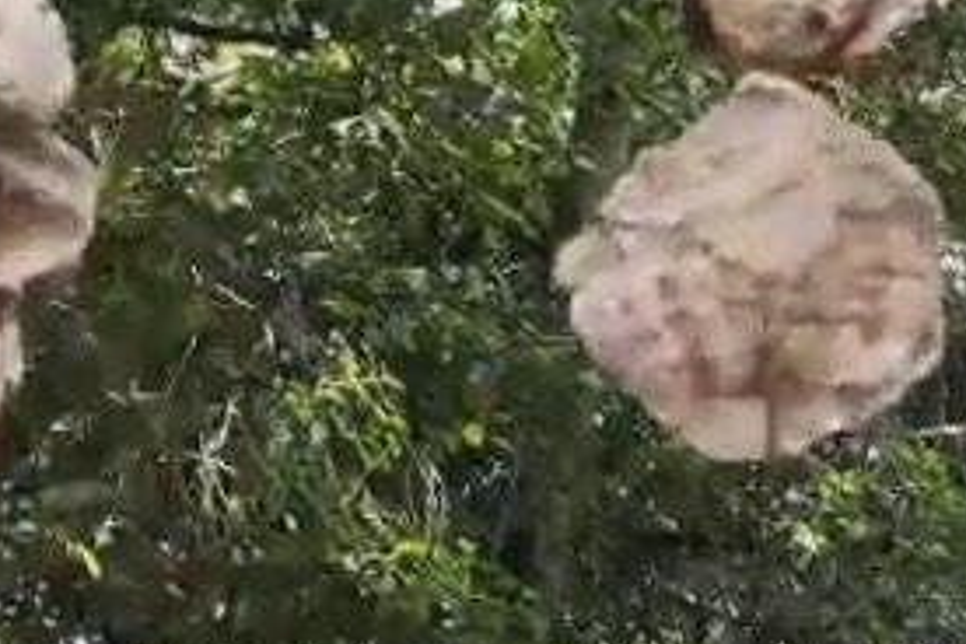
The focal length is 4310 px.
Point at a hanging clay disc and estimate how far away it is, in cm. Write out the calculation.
Location: (761, 278)
Endpoints: (589, 344), (939, 204)
Span in the image = √((939 - 589)² + (344 - 204)²) = 377 px
Physical span ≈ 21.0 cm
Distance = focal length · physical span / span in the image = 4310 · 21.0 / 377 = 240.1 cm
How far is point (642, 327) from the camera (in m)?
2.404
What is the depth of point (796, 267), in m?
2.398
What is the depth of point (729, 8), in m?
2.472
